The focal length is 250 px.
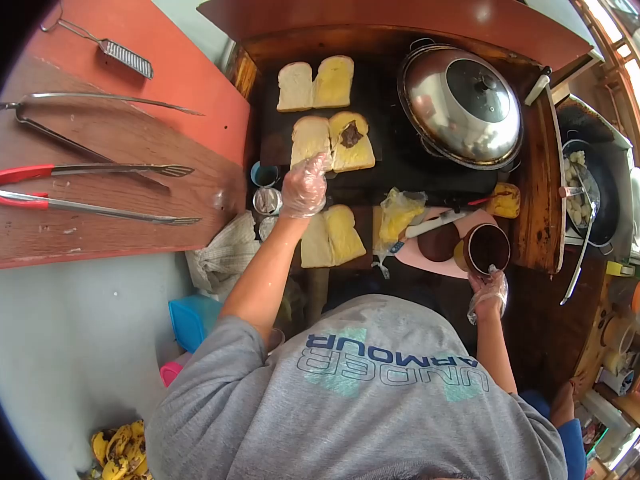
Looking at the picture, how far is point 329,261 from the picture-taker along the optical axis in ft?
2.223

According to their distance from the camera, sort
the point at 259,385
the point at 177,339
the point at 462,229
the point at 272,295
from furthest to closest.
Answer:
the point at 462,229, the point at 177,339, the point at 272,295, the point at 259,385

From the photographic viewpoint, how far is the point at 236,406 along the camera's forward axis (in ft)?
0.594

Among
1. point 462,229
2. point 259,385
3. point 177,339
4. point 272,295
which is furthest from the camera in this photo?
point 462,229

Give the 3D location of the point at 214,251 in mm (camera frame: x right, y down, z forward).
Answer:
(-230, 24, 504)

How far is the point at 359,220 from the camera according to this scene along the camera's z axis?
66.6 centimetres

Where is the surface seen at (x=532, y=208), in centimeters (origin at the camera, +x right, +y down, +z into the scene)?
(55.7, -9.0, 46.9)

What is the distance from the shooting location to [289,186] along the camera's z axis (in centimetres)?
43.5

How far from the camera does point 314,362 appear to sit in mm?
247

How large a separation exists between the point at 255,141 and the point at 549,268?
2.713ft

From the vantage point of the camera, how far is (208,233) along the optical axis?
19.61 inches

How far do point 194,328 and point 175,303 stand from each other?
99mm

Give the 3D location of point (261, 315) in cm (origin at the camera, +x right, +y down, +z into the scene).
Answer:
(-10.2, 12.7, 39.7)

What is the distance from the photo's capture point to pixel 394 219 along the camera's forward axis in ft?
2.063

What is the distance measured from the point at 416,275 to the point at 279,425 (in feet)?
3.776

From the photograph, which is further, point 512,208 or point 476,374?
point 512,208

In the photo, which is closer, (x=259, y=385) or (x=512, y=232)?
(x=259, y=385)

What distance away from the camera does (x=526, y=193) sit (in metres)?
0.492

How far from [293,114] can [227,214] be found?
0.298 m

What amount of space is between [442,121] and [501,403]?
516mm

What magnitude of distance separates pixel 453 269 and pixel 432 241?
0.357 ft

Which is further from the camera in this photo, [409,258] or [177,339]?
[409,258]

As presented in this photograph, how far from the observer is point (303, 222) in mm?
464
